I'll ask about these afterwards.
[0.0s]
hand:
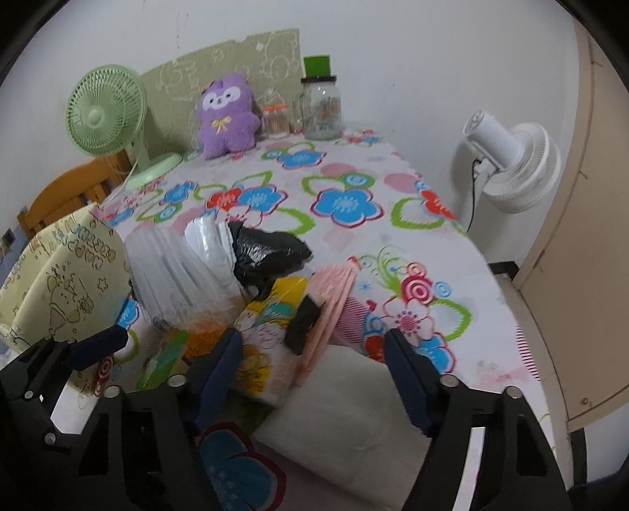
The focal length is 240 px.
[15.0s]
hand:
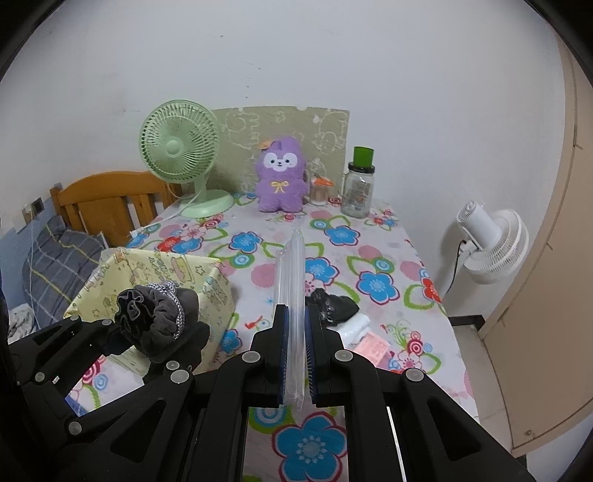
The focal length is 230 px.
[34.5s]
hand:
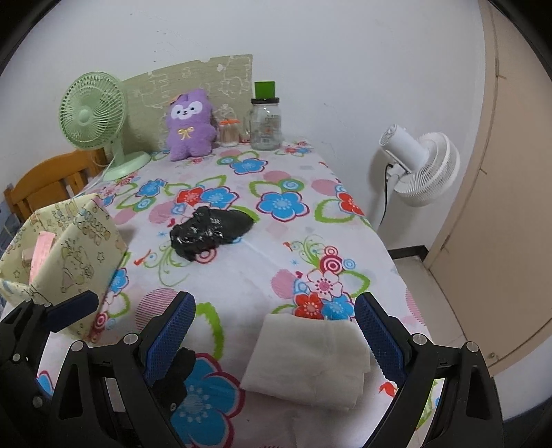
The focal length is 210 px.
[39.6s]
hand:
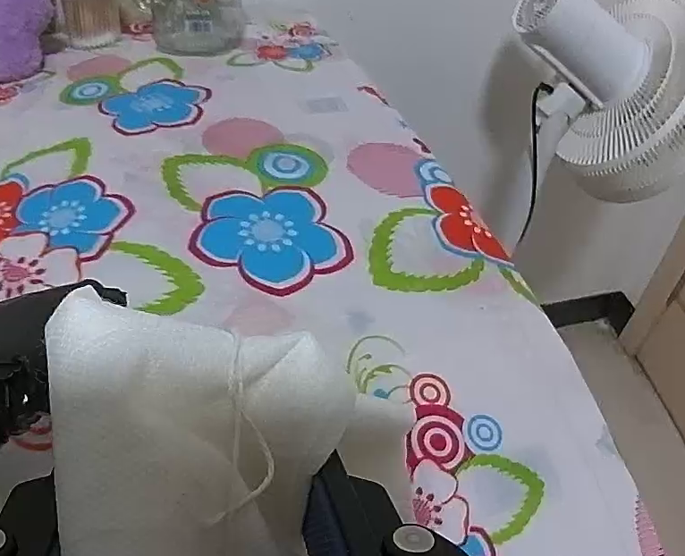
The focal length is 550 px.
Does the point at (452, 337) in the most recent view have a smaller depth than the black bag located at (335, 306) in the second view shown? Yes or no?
yes
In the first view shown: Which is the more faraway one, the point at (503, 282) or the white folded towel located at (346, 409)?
point at (503, 282)
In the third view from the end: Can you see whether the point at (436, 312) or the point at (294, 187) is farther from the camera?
point at (294, 187)
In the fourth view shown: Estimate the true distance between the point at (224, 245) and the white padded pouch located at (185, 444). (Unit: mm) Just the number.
187
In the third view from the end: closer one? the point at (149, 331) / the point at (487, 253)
point at (149, 331)
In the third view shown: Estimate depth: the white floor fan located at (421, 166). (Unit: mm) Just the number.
524
